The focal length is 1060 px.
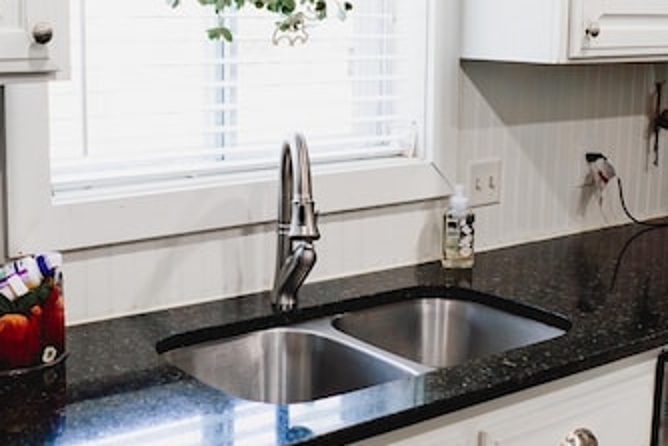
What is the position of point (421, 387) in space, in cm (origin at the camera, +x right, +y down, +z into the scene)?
(13, 24, 162)

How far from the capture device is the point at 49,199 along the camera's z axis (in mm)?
1755

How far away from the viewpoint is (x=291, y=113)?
215 cm

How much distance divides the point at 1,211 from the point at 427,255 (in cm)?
99

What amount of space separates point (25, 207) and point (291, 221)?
48 cm

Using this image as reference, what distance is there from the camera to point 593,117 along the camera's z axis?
2.65 metres

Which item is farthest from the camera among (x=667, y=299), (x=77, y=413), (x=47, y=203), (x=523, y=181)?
(x=523, y=181)

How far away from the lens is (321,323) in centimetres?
200

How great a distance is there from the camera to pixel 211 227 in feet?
6.51

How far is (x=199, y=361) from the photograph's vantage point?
185 centimetres

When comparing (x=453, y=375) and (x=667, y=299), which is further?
(x=667, y=299)

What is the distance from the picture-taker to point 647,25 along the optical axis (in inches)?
88.4

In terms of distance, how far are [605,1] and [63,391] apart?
4.29 feet

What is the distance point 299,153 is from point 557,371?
58 cm

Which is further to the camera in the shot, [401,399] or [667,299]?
[667,299]

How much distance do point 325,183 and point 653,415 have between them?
74cm

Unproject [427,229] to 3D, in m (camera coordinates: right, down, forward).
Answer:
(0.20, 0.01, 2.35)

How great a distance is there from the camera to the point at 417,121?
7.64 ft

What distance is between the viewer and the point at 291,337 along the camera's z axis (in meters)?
1.97

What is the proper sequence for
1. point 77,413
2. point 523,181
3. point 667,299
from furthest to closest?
point 523,181 → point 667,299 → point 77,413

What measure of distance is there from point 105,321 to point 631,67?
1531mm

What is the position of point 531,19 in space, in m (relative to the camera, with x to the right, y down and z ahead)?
(0.40, -0.41, 2.16)
